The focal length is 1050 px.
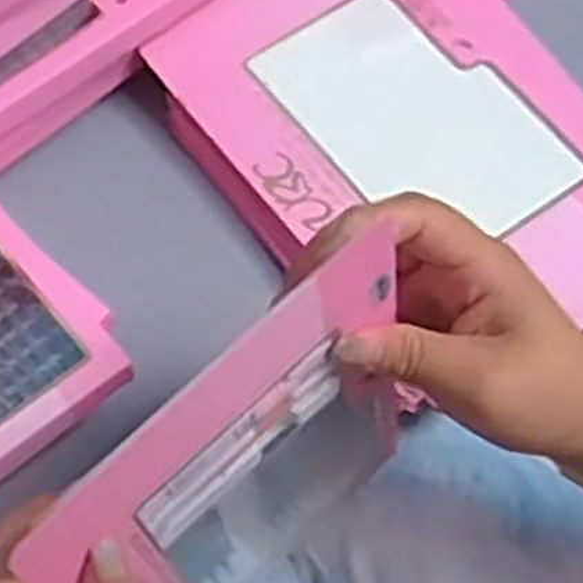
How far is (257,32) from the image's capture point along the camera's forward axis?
56.7 cm

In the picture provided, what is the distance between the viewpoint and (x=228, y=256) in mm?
547

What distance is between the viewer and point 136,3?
542 millimetres

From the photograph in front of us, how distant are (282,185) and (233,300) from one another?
0.062 m

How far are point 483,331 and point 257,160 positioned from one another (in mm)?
198

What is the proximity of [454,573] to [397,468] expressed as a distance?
0.058 meters

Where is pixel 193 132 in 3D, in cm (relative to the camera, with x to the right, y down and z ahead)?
(-5.3, -8.3, 55.9)

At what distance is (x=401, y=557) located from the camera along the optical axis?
53.0 centimetres

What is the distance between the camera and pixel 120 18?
21.07 inches

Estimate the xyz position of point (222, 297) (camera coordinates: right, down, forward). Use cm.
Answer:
(-3.5, 0.3, 53.3)

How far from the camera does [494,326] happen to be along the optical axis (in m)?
0.374

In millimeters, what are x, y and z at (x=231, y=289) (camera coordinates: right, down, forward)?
(-31, -1, 537)

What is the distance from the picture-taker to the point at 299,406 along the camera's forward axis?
0.389 meters

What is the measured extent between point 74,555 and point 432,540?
252mm

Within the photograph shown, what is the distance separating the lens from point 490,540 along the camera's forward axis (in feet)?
1.752

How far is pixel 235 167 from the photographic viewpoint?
21.24 inches
